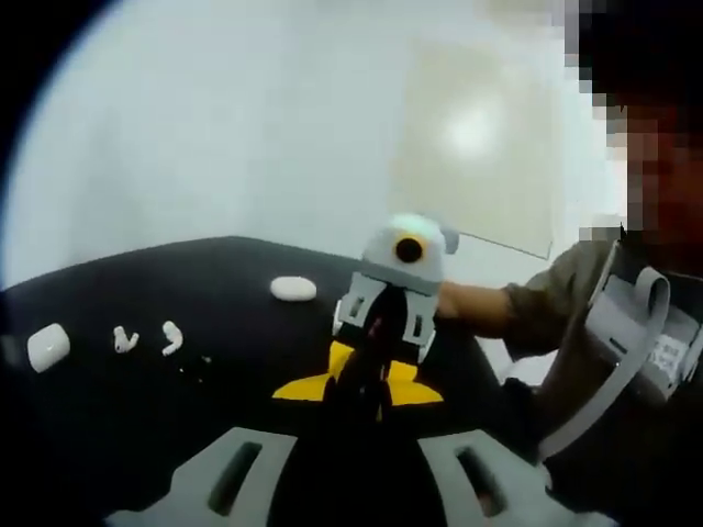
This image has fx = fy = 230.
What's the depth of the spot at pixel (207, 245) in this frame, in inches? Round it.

21

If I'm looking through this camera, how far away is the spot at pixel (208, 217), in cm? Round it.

58

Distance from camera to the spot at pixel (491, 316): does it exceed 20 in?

No

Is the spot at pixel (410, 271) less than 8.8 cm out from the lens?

No

